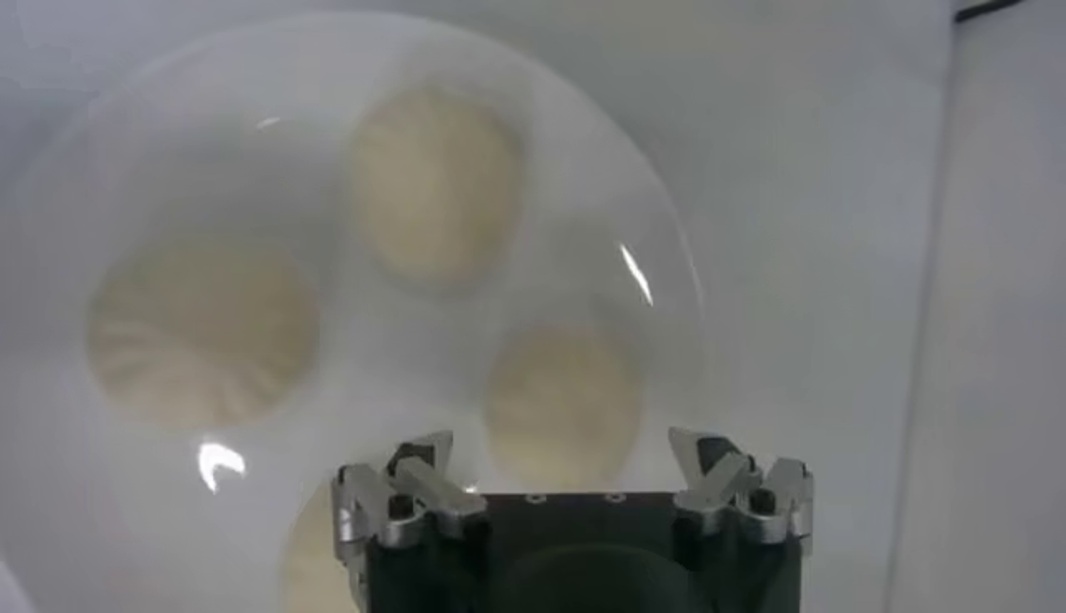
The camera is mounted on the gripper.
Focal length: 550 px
30 mm wide hole, one of the buns pass or not No.
Looking at this photo, what's the depth of the buns? 259 mm.
